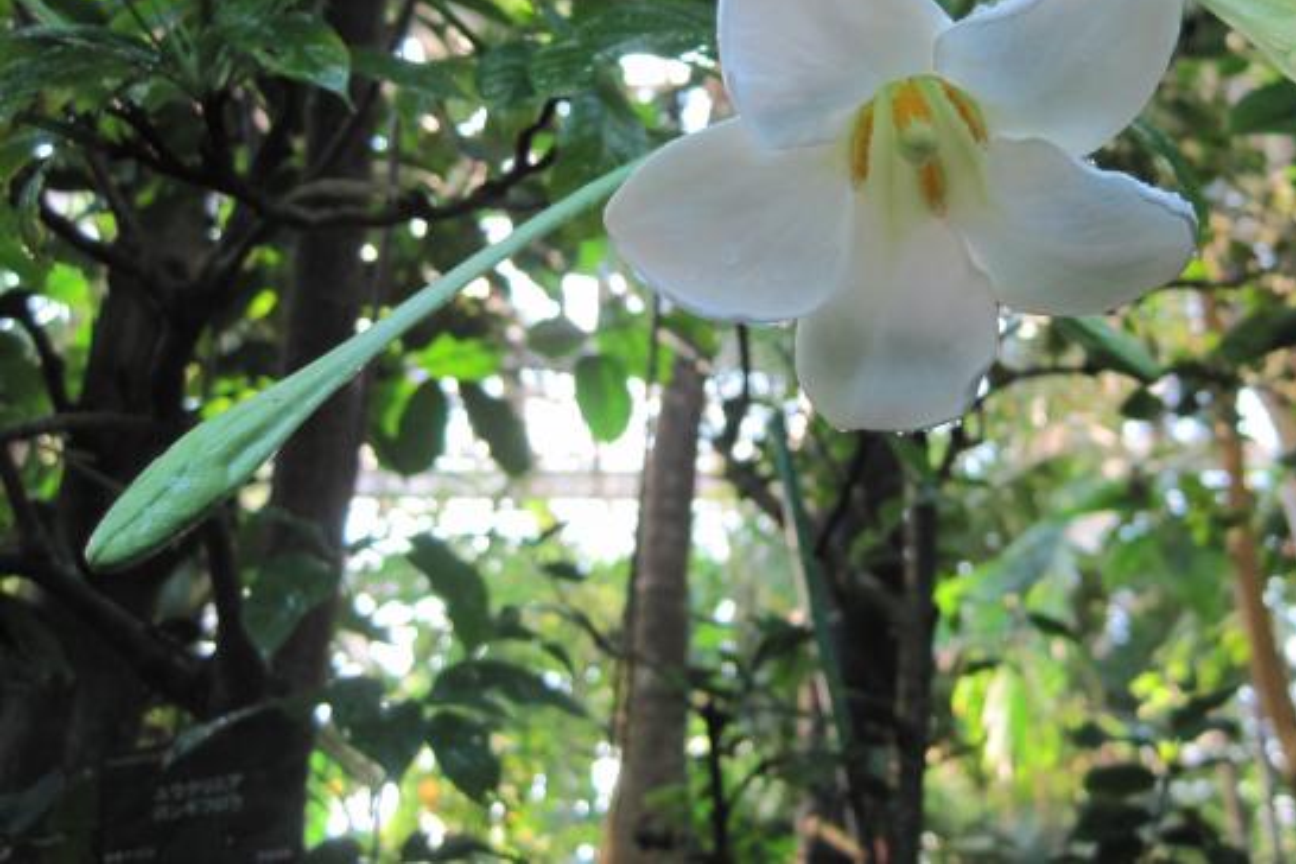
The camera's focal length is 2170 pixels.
<question>Estimate the distance from the camera to the white petal at (737, 224). [centimeters]</question>
<answer>34</answer>
<question>What's the distance from my viewpoint to the spot at pixel (957, 188) in centimeters?</question>
<answer>36</answer>
<question>What depth would a depth sensor at the camera report for the spot at pixel (812, 46) in centimeters?</question>
<answer>33</answer>
<question>The white petal at (737, 224) to the spot at pixel (988, 181), how far in centimeters?</question>
<answer>4</answer>
<question>Report the depth value at the spot at pixel (822, 200). [centimeters]</question>
<answer>35</answer>
<question>Find the distance between the spot at pixel (988, 181) and the camera. [centimeters]</question>
<answer>35</answer>
